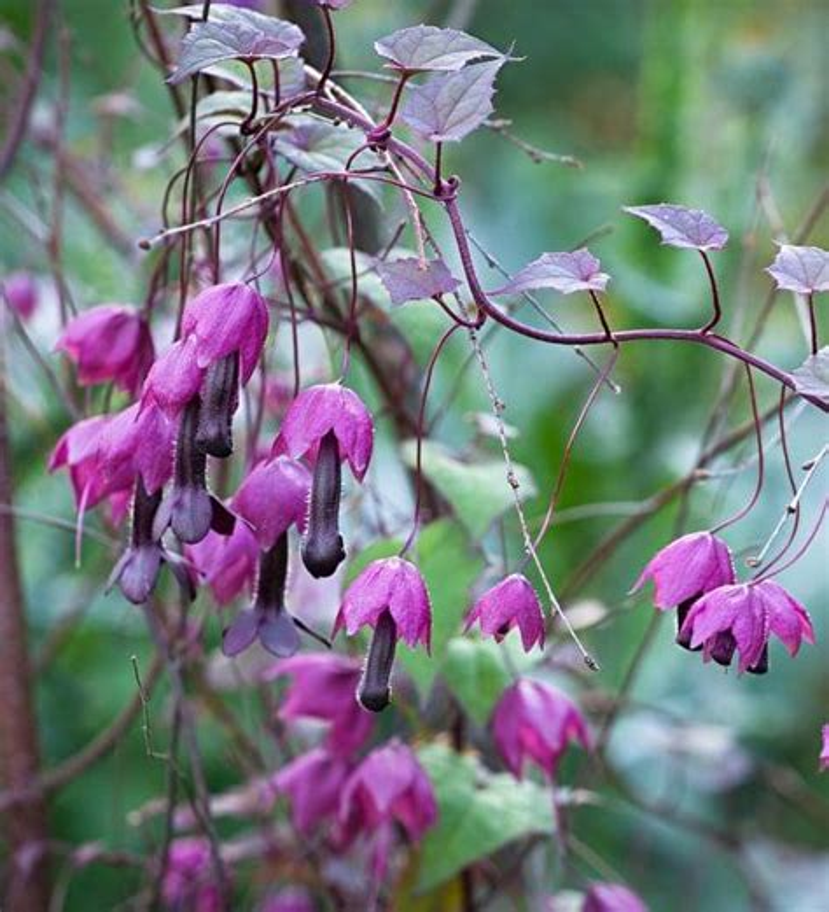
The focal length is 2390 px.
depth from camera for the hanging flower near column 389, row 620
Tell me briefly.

Around 77.6 cm.

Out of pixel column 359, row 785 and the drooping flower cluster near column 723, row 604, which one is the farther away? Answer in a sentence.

Pixel column 359, row 785 sits farther back.

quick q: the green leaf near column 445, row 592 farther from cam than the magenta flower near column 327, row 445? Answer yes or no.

Yes

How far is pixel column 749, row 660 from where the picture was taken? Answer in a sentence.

It's about 75.3 cm away.

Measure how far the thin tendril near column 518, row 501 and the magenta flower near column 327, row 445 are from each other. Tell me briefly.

Roughly 6.5 cm.

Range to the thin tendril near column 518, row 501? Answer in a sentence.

The camera is 77.7 cm from the thin tendril near column 518, row 501.

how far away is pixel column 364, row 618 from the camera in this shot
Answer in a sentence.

I'd estimate 77.2 cm.

